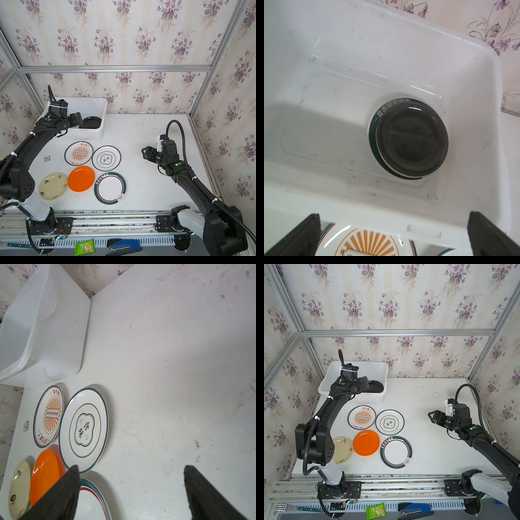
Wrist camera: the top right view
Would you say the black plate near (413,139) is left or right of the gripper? right
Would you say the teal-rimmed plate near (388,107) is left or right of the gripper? left
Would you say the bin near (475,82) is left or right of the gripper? right
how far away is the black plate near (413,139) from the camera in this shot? 31.7 centimeters
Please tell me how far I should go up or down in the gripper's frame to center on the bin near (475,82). 3.8 centimeters up
